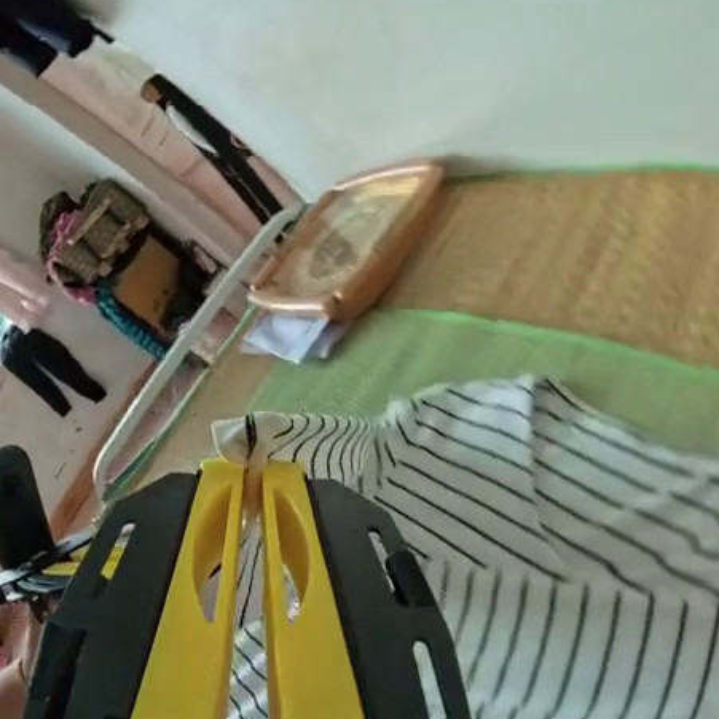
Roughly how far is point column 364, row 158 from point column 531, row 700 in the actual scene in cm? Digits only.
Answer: 110.4
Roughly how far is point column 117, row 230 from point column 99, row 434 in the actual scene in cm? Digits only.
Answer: 179.4
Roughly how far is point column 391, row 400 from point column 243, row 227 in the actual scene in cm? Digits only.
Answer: 202.2
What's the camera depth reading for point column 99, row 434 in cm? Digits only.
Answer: 322.5
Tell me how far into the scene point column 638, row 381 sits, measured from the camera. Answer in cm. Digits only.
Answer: 45.1
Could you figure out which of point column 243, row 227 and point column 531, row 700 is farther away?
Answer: point column 243, row 227
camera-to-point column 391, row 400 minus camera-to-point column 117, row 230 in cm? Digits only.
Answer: -170.3
